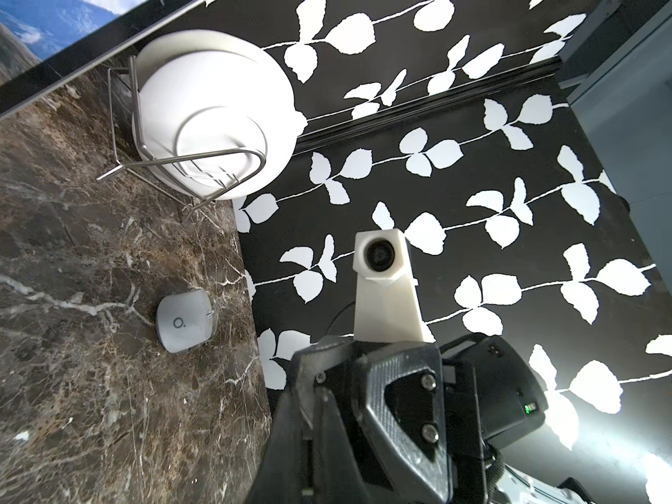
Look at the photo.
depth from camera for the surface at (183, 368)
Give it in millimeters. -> 330 mm.
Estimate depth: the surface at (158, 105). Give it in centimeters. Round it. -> 27 cm.
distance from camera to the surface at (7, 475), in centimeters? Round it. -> 14 cm.
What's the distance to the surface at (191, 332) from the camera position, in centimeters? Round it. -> 31 cm.
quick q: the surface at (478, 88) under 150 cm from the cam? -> Yes.
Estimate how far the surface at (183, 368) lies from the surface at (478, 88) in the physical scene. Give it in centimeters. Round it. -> 92 cm.
